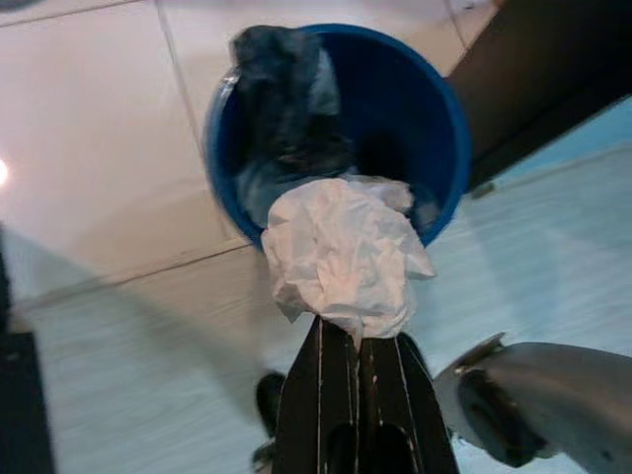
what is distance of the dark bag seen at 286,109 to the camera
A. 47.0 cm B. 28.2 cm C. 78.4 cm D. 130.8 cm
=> A.
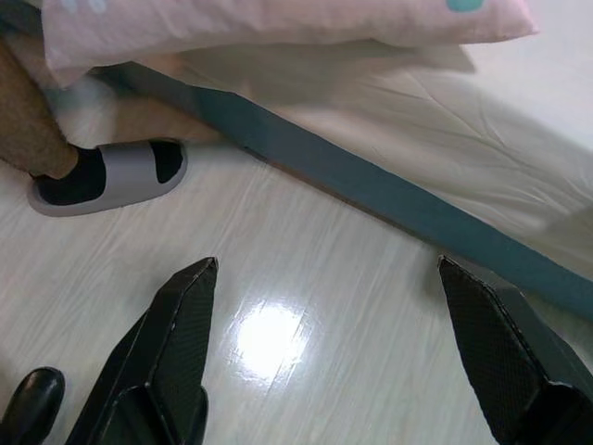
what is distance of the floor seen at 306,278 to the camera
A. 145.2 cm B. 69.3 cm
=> B.
